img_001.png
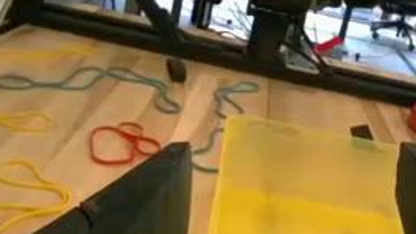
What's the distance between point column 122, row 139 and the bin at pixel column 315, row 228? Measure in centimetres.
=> 20.5 cm.
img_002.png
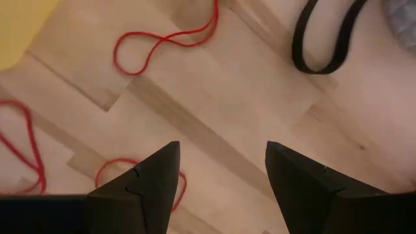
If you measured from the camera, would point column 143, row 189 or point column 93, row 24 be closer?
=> Point column 143, row 189.
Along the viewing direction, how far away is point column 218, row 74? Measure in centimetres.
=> 17.2 cm.
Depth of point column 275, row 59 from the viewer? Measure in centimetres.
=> 17.3 cm.
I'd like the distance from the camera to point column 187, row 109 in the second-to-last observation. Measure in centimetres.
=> 59.9 cm.
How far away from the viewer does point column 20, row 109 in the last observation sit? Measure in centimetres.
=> 16.4 cm.
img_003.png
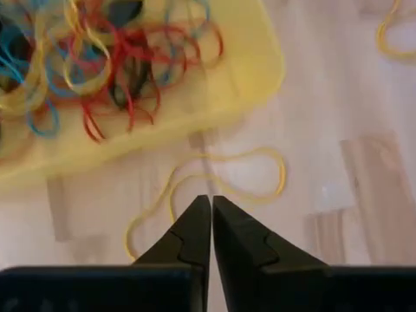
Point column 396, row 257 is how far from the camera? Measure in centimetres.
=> 21.1 cm.
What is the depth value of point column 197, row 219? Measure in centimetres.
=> 8.2 cm.
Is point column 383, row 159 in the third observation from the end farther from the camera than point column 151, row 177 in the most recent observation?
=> Yes.
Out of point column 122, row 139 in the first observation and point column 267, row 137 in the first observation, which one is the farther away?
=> Point column 122, row 139 in the first observation.
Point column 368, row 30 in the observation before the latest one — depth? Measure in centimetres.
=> 17.5 cm.
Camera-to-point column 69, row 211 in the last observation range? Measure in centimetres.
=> 19.7 cm.
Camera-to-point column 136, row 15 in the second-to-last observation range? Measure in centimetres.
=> 15.7 cm.
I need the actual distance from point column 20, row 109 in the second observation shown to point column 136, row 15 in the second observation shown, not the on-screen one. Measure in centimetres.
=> 11.6 cm.
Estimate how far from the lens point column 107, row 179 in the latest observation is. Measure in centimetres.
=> 20.2 cm.
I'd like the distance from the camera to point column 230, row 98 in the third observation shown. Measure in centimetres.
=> 21.8 cm.
